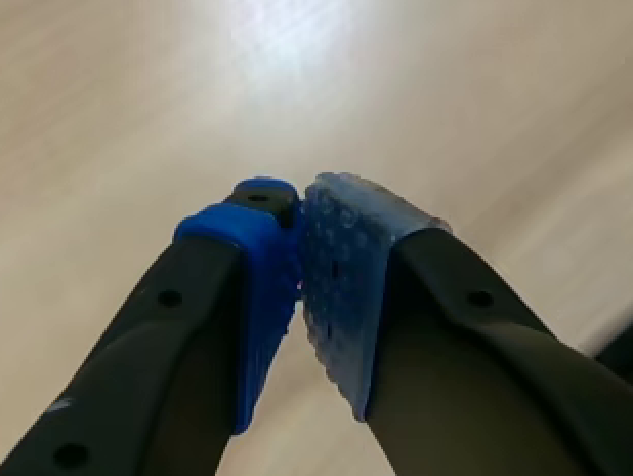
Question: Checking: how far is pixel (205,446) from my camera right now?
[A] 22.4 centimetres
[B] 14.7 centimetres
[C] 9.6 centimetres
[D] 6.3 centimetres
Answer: [C]

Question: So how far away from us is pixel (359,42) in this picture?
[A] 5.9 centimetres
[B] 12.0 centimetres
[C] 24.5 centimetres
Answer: [C]

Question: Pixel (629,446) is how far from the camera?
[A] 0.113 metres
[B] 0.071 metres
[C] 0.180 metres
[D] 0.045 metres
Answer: [B]

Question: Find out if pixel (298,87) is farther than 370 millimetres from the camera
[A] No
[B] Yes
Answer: [A]

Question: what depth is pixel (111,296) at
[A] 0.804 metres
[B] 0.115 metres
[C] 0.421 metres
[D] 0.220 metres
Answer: [D]

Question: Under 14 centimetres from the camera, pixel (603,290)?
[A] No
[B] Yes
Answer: [A]

